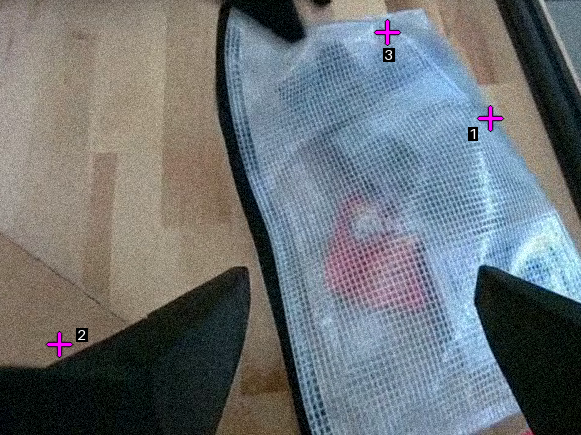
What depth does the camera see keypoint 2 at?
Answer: 13.1 cm
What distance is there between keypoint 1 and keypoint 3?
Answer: 9.6 cm
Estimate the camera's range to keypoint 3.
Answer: 27.5 cm
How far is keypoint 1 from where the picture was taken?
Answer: 25.8 cm
